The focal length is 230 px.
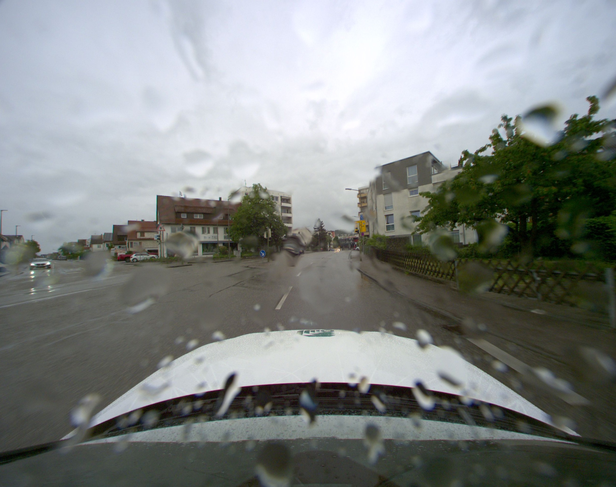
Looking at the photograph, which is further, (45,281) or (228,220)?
(228,220)

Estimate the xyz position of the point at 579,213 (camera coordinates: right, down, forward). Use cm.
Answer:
(1053, -112, 909)

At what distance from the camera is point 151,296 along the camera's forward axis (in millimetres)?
7411

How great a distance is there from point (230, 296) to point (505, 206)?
35.2 ft

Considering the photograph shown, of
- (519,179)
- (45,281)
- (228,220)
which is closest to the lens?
(519,179)

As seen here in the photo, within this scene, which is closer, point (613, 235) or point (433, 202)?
point (613, 235)

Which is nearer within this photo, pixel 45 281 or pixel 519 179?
pixel 519 179

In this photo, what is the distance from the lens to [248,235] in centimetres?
4272

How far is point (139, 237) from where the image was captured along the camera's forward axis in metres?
58.8

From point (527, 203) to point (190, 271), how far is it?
19028 millimetres

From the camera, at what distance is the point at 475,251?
51.0ft

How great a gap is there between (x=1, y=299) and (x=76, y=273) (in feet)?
49.0

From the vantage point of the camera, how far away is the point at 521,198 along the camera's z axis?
30.6ft

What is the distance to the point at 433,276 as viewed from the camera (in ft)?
26.0

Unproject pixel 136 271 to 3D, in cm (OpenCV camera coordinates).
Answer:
(-1431, 239, 1873)

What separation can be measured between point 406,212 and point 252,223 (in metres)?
28.9

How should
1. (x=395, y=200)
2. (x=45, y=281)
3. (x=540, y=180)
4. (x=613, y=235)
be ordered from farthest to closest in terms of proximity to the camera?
(x=395, y=200) > (x=45, y=281) > (x=540, y=180) > (x=613, y=235)

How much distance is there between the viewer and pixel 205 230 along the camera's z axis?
46508mm

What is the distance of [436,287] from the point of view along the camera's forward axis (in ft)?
23.2

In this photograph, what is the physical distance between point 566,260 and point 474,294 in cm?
243

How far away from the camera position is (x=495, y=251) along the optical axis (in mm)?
14933

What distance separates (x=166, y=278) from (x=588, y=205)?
18.6 metres

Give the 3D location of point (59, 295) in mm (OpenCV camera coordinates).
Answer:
(-9183, 1919, 8370)
